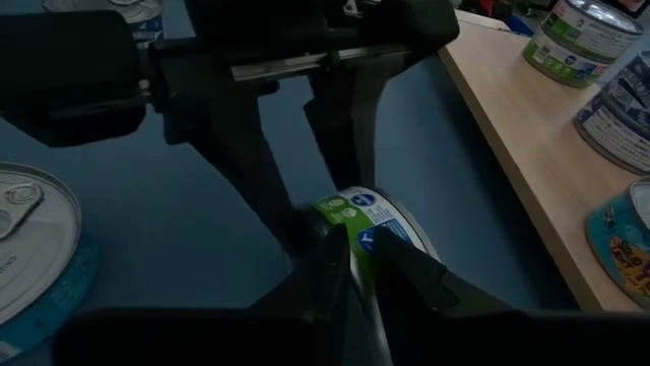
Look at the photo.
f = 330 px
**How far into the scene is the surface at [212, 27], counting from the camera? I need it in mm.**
119 mm or so.

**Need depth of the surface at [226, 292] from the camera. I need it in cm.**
Somewhere near 17.4 cm.

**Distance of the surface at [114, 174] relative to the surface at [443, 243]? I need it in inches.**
Looks like 8.6 in.

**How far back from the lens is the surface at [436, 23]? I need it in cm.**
14.9 cm or so.

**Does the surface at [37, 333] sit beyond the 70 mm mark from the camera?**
Yes.

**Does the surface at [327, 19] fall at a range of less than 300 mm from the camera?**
Yes.

